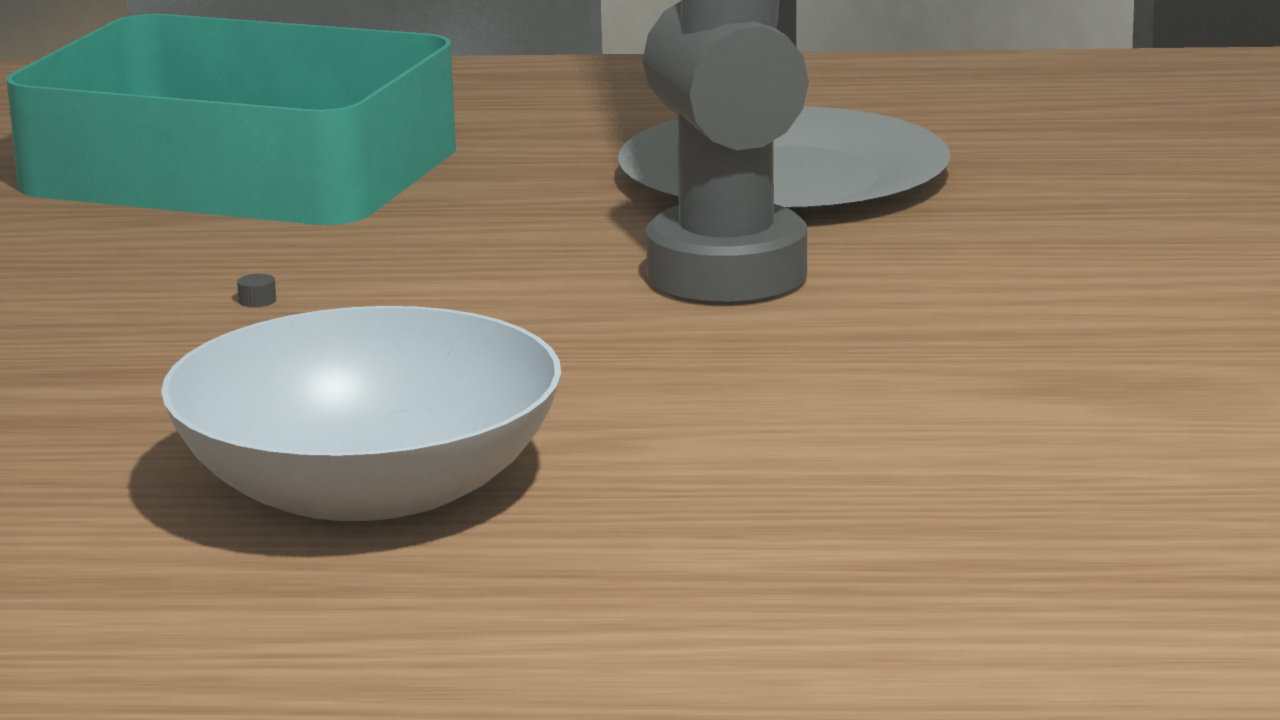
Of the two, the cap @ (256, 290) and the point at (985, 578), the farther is the cap @ (256, 290).
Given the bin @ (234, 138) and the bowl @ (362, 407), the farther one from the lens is the bin.
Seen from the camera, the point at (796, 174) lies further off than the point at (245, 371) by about 1.3 feet.
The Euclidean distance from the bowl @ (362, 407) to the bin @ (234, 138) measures 1.2 feet.
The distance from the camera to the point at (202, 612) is 4.3 feet.
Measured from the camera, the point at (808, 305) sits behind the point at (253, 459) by 1.0 feet.
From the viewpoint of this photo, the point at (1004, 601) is 4.3 feet away.
